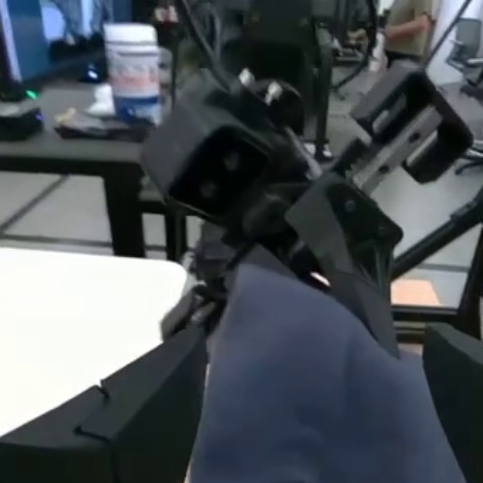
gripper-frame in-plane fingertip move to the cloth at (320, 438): right: 0.6 cm, then down: 4.6 cm
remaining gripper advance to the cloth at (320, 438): 1.9 cm
